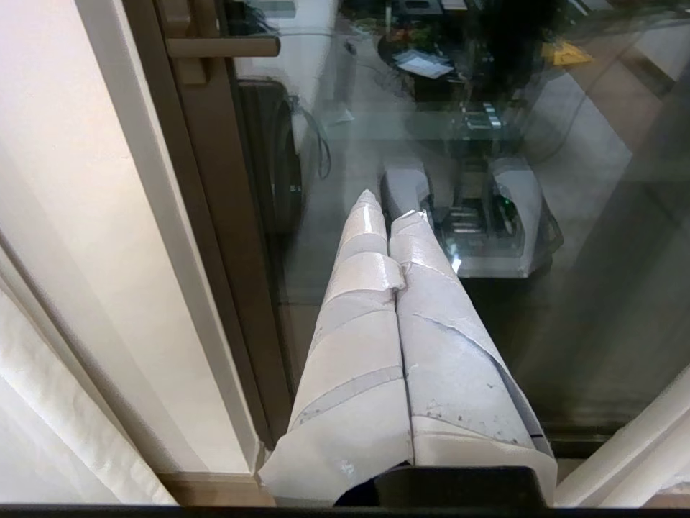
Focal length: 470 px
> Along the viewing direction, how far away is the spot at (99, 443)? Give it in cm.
roughly 71.9 cm
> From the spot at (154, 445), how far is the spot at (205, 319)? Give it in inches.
roughly 16.4 in
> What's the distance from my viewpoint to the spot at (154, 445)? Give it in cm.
roughly 99.2 cm
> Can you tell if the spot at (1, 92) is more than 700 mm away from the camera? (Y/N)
N
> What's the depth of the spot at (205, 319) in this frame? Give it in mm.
roughly 773 mm
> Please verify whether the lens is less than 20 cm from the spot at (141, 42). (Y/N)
N
